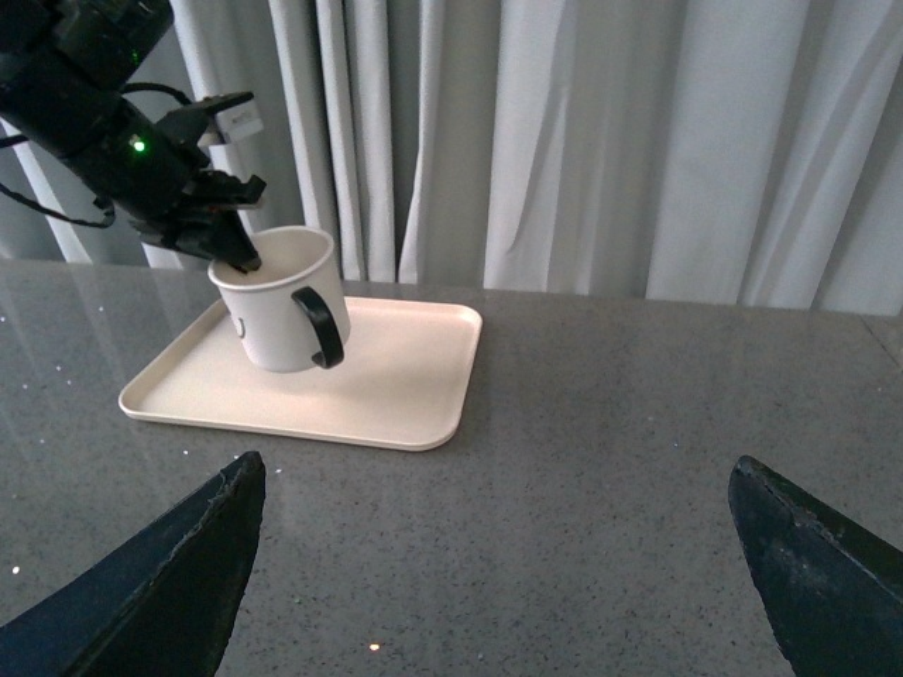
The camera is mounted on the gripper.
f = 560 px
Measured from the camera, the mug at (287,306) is 16.3 inches away.
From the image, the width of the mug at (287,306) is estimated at 3.4 inches.
